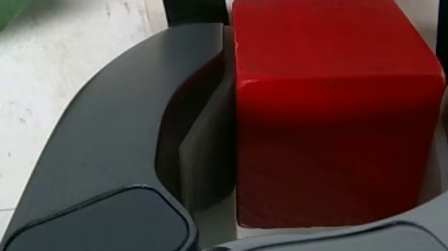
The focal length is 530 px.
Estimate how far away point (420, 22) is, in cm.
15.3
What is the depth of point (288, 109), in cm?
10.1
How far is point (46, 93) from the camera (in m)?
0.17
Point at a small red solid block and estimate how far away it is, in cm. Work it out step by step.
Location: (338, 78)
Opposite edges: (237, 113), (439, 108)
Apparent size = √((439 − 237)² + (113 − 108)²) = 202 px
Real size ≈ 3.8 cm
Distance = focal length × real size / apparent size = 530 × 3.8 / 202 = 10.0 cm
